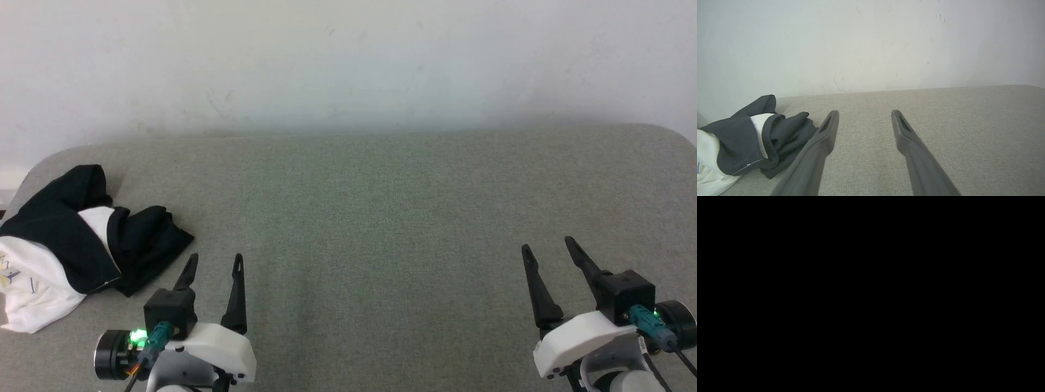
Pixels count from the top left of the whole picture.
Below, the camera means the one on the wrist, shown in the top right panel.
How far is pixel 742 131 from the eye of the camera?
23.0 cm

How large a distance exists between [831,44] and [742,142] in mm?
406

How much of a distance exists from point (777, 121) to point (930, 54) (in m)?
0.558

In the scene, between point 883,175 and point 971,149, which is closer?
point 883,175

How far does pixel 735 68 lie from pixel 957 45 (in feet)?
2.953

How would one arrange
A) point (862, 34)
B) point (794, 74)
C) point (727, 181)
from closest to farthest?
1. point (727, 181)
2. point (862, 34)
3. point (794, 74)

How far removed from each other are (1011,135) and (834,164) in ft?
1.177

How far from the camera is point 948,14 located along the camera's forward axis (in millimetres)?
452

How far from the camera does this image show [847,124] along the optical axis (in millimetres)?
308

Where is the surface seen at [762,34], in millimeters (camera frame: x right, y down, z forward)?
(-387, -250, 458)

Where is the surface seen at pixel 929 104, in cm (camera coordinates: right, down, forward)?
(16.0, 0.0, 36.4)

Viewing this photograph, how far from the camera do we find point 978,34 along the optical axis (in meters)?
0.494

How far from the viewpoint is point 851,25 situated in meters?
0.460

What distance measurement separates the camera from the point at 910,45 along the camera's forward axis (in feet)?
1.668

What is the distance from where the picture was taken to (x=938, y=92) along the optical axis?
423 millimetres

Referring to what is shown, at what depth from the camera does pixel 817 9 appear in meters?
0.426

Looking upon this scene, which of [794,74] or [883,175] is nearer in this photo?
[883,175]
